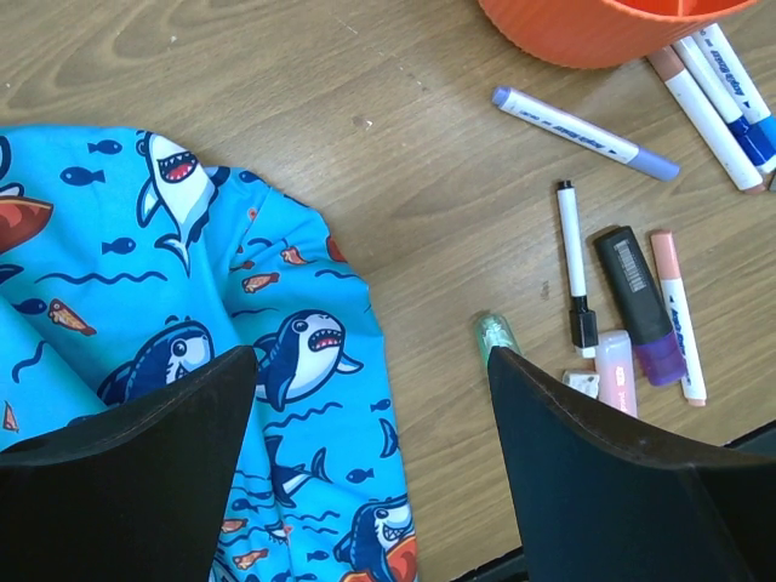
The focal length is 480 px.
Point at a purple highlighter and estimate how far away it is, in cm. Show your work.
Position in the image: (637, 296)
Edge pixels: (621, 314), (661, 298)
Size in pixels = √((661 - 621)² + (314 - 298)²) = 43 px
Physical size ≈ 2.6 cm
Depth = focal length · physical size / size in pixels = 480 · 2.6 / 43 = 29.0 cm
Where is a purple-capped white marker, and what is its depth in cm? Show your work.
Position in the image: (513, 102)
Edge pixels: (493, 93), (676, 175)
Size in pixels = √((676 - 493)² + (175 - 93)²) = 201 px
Physical size ≈ 12.3 cm
Depth = focal length · physical size / size in pixels = 480 · 12.3 / 201 = 29.4 cm
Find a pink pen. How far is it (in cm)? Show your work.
Position in the image: (612, 352)
Edge pixels: (600, 376), (632, 372)
Size in pixels = √((632 - 600)² + (376 - 372)²) = 32 px
Physical size ≈ 2.1 cm
Depth = focal length · physical size / size in pixels = 480 · 2.1 / 32 = 31.5 cm
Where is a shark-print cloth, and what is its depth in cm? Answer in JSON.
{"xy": [149, 261], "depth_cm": 24.3}
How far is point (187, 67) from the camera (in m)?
0.257
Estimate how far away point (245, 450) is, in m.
0.264
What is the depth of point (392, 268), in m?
0.289
